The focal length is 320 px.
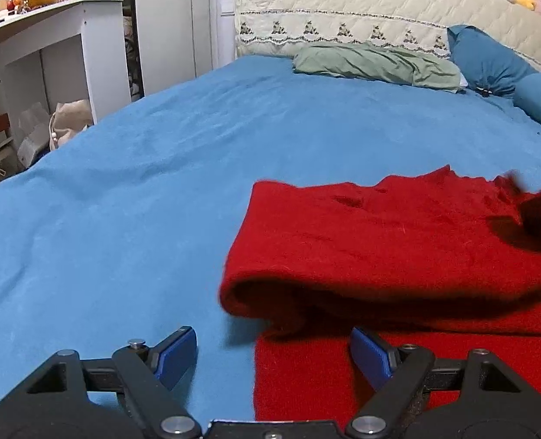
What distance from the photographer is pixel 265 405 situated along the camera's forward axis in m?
0.13

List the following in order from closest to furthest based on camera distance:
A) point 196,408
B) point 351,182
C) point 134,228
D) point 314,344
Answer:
1. point 196,408
2. point 314,344
3. point 134,228
4. point 351,182

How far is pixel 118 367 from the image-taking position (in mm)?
81

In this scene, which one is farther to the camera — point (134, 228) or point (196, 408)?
point (134, 228)

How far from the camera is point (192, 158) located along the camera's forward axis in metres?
0.36

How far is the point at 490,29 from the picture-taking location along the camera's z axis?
1071 mm

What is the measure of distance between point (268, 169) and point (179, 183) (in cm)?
9.2

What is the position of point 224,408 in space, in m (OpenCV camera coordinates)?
(-0.021, 0.085, 0.127)

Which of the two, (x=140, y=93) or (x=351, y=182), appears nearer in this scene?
(x=351, y=182)

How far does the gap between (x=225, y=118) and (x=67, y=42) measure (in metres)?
0.62

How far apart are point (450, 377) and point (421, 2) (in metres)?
1.61

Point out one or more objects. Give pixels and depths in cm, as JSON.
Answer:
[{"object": "red knit garment", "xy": [407, 234], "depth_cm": 19.9}, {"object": "green pillow", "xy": [377, 63], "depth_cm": 98.2}, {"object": "blue bed sheet", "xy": [125, 200], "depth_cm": 28.2}, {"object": "cream headboard", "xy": [364, 5], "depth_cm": 118.2}]

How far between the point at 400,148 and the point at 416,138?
7.6 centimetres

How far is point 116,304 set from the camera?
17.7cm

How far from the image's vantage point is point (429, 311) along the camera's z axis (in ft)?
0.51

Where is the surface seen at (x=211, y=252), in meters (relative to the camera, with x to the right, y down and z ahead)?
(-0.041, 0.022, 0.218)

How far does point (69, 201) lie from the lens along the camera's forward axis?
284 mm

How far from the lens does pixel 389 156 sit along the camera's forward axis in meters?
0.38
